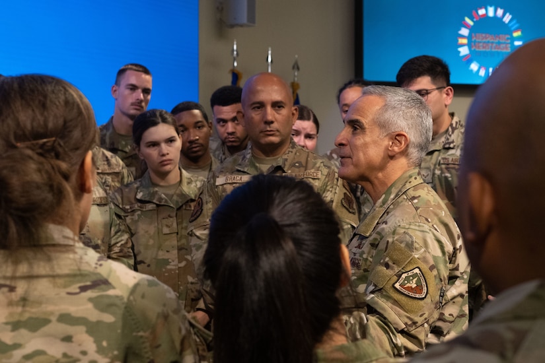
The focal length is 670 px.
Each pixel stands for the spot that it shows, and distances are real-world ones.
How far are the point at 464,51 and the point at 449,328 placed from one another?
16.0 feet

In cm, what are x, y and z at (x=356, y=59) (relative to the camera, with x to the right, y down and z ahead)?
(79, -115, 634)

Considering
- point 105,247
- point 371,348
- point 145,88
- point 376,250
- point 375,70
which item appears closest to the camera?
point 371,348

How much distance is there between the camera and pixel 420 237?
74.7 inches

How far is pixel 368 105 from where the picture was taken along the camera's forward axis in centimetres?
236

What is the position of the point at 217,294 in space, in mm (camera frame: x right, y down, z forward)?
(-92, 190, 1129)

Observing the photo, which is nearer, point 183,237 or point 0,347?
point 0,347

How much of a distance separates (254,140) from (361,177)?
1.09 metres

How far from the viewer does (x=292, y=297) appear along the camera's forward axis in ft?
3.55

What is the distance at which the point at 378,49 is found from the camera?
20.5ft

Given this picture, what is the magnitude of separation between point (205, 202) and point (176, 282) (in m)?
0.55

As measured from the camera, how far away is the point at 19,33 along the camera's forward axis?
4418mm

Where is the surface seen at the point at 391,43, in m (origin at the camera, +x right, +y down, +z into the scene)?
(1.10, -1.28, 6.25)

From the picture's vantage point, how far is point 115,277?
1269mm

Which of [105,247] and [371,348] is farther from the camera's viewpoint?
[105,247]

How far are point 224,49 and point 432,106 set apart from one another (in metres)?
2.68

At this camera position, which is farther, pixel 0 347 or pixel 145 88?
pixel 145 88

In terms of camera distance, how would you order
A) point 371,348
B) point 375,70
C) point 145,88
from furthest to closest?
point 375,70, point 145,88, point 371,348

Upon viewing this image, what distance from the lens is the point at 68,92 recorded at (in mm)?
1269

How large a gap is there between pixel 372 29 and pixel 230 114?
2582 millimetres

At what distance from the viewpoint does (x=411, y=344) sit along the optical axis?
6.02 ft

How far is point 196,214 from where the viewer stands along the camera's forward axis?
3121 millimetres

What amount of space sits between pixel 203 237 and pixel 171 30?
118 inches
